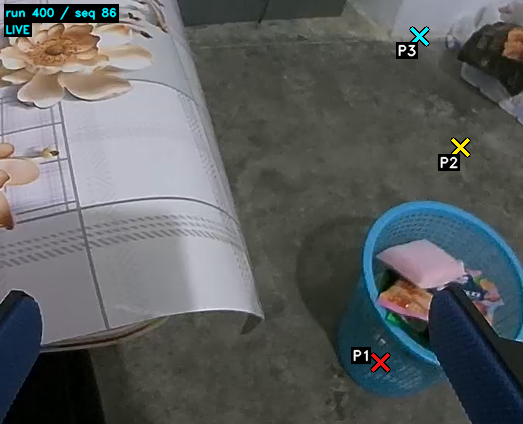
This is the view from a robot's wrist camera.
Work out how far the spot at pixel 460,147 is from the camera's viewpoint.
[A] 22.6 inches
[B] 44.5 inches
B
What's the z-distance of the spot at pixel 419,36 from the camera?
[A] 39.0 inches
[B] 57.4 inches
B
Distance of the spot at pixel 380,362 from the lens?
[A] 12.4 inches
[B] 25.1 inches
B
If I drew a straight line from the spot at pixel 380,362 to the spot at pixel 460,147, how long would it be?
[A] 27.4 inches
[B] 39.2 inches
A
